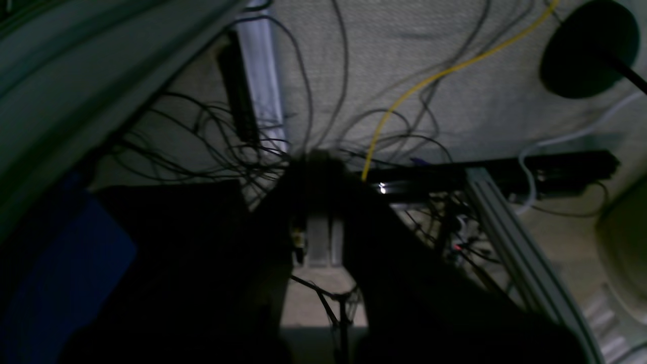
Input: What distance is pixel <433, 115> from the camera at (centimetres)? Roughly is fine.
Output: 63 cm
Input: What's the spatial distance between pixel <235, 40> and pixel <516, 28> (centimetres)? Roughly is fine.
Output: 52 cm
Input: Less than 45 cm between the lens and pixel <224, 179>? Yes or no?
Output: no
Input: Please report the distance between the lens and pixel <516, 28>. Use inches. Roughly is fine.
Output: 20 in
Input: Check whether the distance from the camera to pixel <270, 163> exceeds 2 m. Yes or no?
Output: no
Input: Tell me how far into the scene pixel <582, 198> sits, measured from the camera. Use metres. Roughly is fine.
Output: 0.79 m
